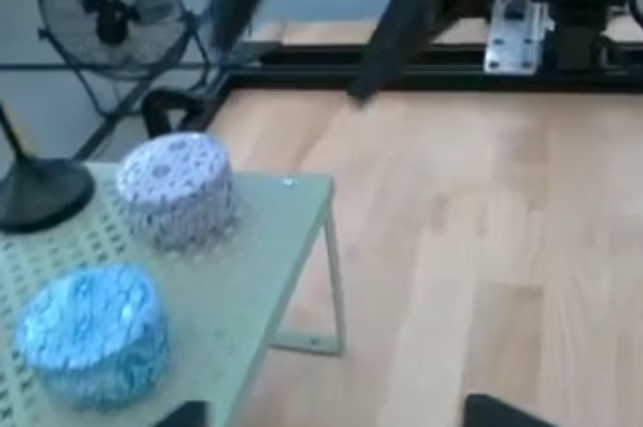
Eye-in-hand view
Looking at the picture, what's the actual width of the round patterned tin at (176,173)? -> Side to side, the width of the round patterned tin at (176,173) is about 2.3 inches.
